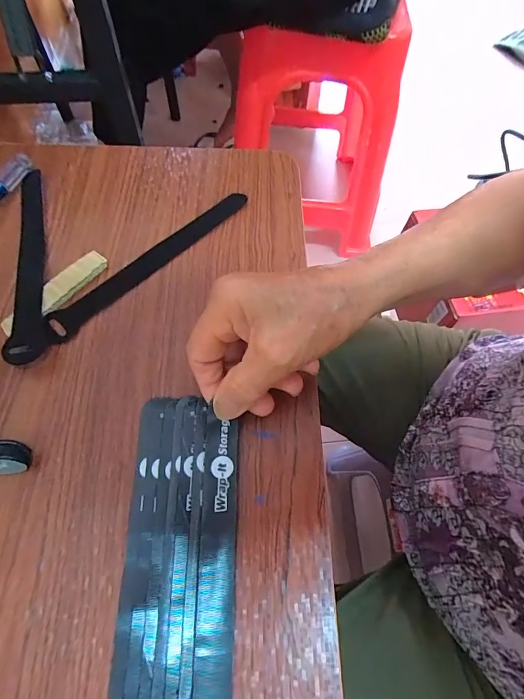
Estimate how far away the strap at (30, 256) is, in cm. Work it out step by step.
Opposite edges: (40, 171), (17, 365)
Real span ≈ 15.3 cm
Span in the image = √((40 - 17)² + (365 - 171)²) = 195 px
Focal length ≈ 370 px
Distance from the camera = focal length · real span / span in the image = 370 · 15.3 / 195 = 29.0 cm
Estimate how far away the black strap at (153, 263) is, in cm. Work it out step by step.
Opposite edges: (49, 334), (247, 200)
Real span ≈ 19.2 cm
Span in the image = √((247 - 49)² + (334 - 200)²) = 239 px
Distance from the camera = focal length · real span / span in the image = 370 · 19.2 / 239 = 29.7 cm
